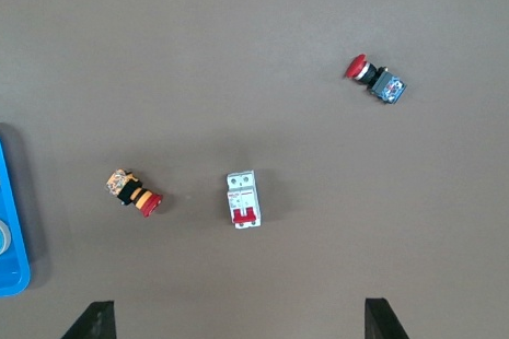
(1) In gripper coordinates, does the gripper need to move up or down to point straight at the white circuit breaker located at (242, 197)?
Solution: down
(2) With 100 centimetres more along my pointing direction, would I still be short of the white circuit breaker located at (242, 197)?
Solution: no
